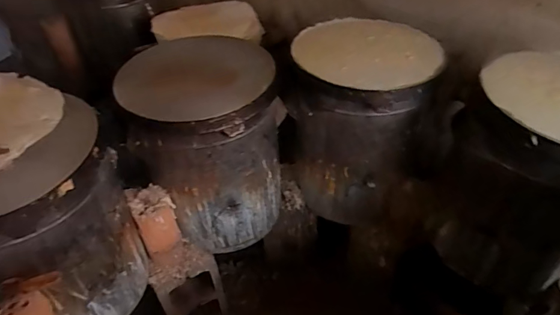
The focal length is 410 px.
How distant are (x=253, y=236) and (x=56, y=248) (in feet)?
1.788

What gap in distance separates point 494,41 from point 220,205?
0.963 metres

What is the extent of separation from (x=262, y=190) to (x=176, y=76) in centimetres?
37.3

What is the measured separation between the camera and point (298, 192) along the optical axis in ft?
4.382

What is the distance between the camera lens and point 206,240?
47.23 inches

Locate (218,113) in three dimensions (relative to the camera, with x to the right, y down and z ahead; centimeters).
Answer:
(-13.6, -9.8, 90.0)

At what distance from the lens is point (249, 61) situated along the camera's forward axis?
101.2 centimetres

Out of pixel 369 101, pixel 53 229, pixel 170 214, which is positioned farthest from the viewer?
pixel 170 214

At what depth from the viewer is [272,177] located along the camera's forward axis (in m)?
1.171

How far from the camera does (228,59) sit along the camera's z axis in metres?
1.047

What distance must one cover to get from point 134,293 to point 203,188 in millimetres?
357

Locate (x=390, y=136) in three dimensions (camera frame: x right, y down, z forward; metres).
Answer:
(0.286, -0.055, 1.053)

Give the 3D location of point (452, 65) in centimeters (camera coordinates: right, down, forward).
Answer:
(59.4, -31.6, 140.7)

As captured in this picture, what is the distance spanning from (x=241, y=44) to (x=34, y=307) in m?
0.771

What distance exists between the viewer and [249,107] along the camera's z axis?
36.29 inches

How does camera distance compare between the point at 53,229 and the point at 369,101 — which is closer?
the point at 53,229

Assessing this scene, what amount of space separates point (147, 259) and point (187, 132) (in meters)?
0.492

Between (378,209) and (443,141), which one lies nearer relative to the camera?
(443,141)

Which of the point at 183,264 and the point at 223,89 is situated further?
the point at 183,264

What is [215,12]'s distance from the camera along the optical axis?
1629mm

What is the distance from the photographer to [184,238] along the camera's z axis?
1196mm

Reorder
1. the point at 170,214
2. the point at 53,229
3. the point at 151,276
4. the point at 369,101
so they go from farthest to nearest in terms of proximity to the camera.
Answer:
the point at 151,276, the point at 170,214, the point at 369,101, the point at 53,229

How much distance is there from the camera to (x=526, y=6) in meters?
1.123
